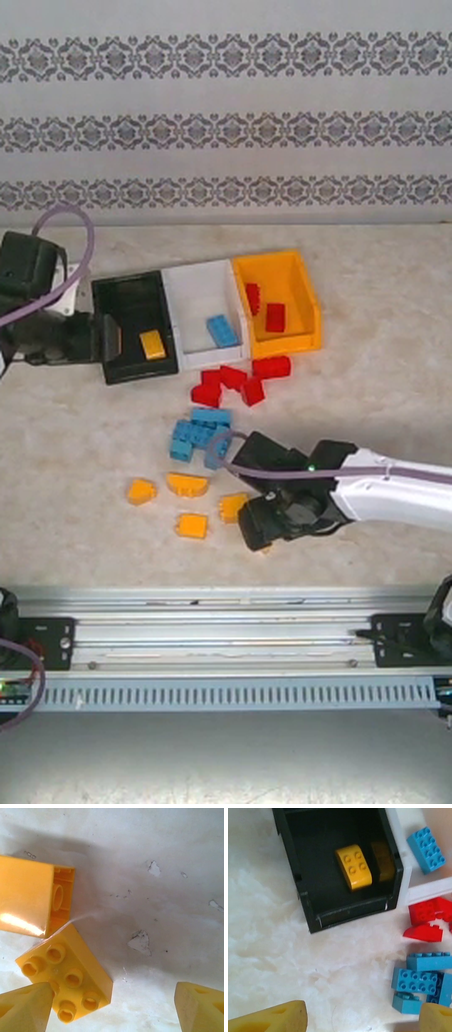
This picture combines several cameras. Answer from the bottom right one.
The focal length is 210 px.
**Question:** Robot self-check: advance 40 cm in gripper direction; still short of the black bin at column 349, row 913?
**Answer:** nope

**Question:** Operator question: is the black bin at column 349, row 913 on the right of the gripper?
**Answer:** nope

